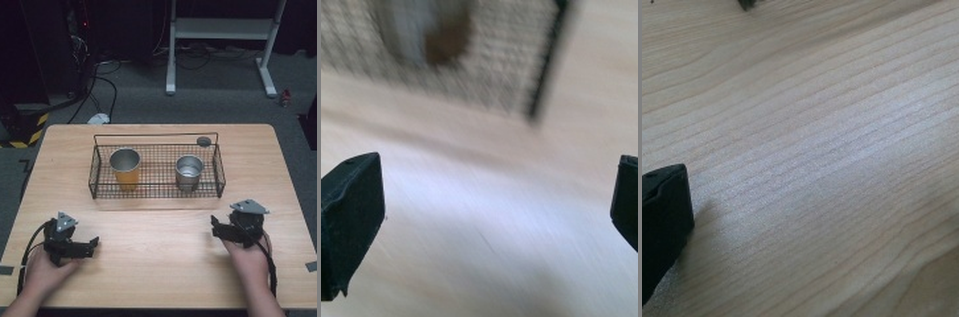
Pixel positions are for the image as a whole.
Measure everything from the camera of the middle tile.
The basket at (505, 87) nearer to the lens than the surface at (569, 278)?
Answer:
No
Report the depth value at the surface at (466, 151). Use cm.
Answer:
16.4 cm
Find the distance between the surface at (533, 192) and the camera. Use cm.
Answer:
15.2 cm
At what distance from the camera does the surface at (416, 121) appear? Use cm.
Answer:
17.6 cm
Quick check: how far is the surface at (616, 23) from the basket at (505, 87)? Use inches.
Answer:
4.9 in
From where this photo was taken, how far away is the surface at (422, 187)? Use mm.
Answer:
151 mm
